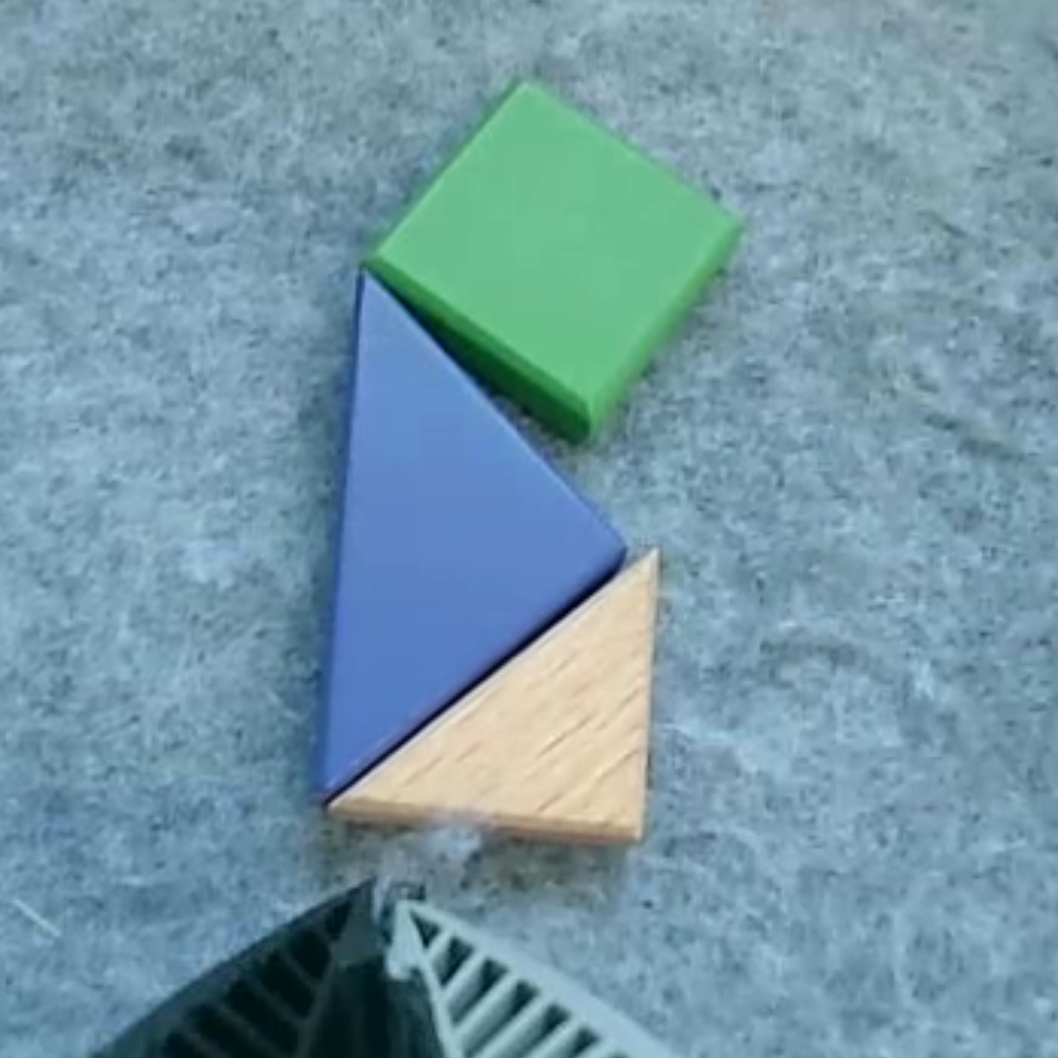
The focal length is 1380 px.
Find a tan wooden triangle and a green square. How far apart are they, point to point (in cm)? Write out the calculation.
Tan wooden triangle: at (548, 740), depth: about 15.4 cm
Green square: at (554, 247), depth: about 16.9 cm
Gap across the image: about 6.0 cm
Depth gap = 16.9 - 15.4 = 1.5 cm
Total distance = sqrt(gap across the image^2 + depth gap^2) = sqrt(6.0^2 + 1.5^2) = 6.2 cm
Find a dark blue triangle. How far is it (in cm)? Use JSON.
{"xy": [436, 554], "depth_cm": 15.9}
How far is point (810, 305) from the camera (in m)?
0.177
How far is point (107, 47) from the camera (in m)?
0.176
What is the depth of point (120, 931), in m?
0.150
